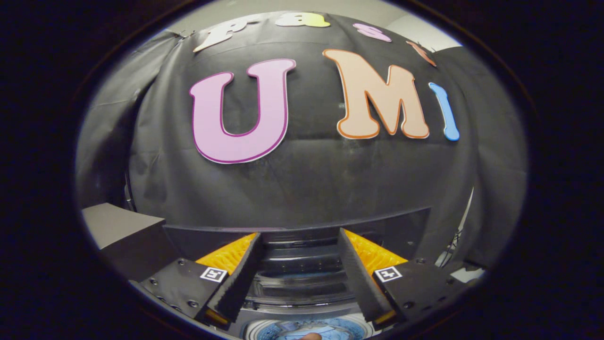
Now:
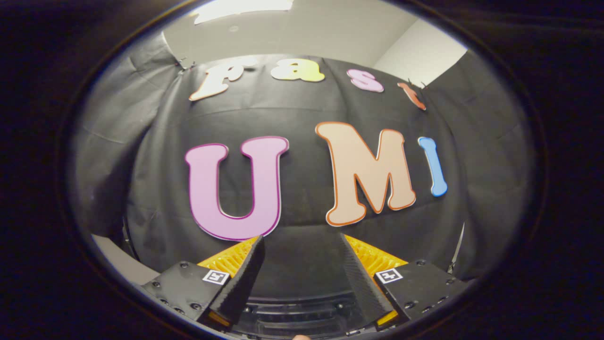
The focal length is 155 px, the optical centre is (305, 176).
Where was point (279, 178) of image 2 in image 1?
[286, 92]
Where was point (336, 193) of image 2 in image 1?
[347, 105]
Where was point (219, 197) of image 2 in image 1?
[223, 118]
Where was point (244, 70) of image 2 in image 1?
[247, 23]
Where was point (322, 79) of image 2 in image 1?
[327, 26]
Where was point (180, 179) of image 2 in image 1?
[183, 113]
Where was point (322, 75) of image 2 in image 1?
[327, 23]
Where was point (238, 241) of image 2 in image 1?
[241, 165]
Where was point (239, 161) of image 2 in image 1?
[244, 82]
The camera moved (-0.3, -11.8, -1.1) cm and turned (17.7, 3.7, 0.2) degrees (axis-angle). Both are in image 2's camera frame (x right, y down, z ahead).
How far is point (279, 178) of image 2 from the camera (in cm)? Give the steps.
Same point in image 1: (286, 92)
Lens distortion: too large to triangulate
Depth by eye ≈ 34.7 cm
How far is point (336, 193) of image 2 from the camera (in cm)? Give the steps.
Same point in image 1: (347, 105)
Lens distortion: too large to triangulate
Depth by eye ≈ 34.7 cm
